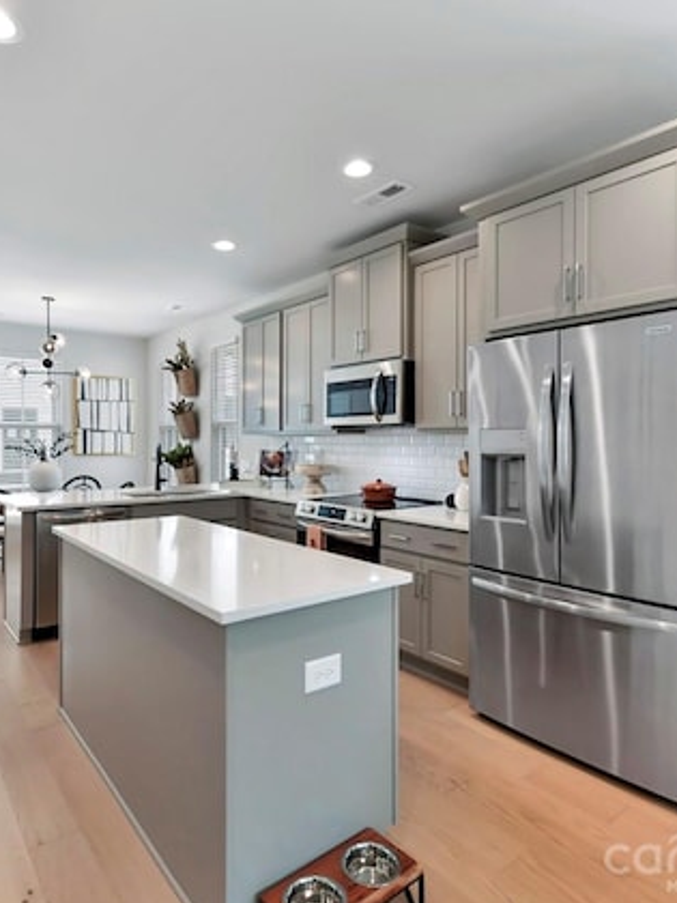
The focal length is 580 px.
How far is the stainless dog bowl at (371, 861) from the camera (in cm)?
167.5
